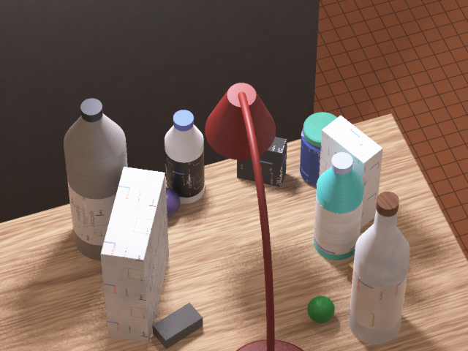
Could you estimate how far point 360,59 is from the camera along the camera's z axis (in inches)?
157.55

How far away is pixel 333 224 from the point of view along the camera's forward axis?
2.832 meters

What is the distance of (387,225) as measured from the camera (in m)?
2.618

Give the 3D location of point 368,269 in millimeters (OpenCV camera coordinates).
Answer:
(185, 129, 2672)

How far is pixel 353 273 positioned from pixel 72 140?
43.6cm

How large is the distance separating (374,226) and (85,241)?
476 millimetres

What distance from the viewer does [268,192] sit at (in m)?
2.979

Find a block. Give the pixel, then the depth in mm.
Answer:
[178,325], 2806 mm

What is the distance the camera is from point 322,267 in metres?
2.896

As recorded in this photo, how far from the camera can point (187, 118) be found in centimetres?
284.6

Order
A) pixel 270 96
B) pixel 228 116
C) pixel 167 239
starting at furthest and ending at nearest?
pixel 270 96 > pixel 167 239 > pixel 228 116

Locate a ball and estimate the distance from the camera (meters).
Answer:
(321, 309), 2.807 meters

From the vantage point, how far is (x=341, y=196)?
2786 millimetres

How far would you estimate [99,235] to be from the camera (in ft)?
9.354

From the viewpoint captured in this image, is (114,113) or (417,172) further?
(114,113)

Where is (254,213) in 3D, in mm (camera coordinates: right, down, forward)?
(32, 57, 2956)

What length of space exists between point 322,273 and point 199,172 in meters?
0.238

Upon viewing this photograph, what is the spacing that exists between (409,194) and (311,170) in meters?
0.157

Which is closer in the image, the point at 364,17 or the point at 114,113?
the point at 114,113
